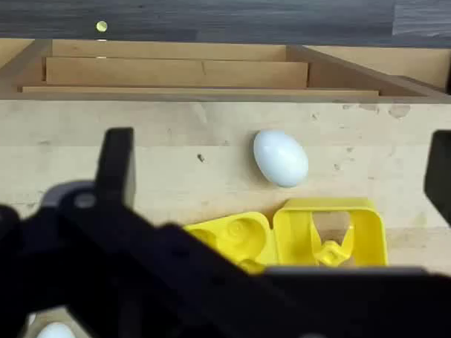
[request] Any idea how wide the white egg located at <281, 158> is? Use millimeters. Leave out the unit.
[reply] 50
